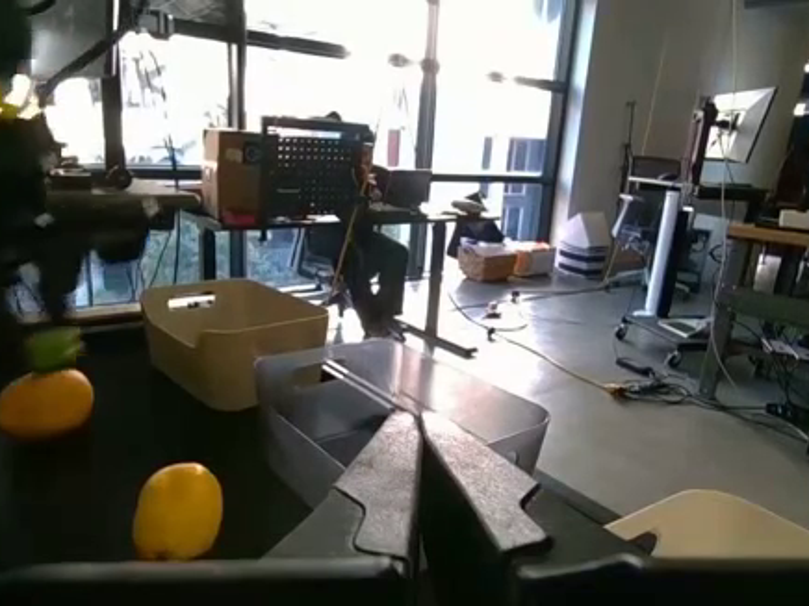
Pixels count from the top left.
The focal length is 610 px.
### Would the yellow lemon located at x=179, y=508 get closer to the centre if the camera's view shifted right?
no

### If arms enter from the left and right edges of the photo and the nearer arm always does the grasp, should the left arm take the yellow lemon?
yes

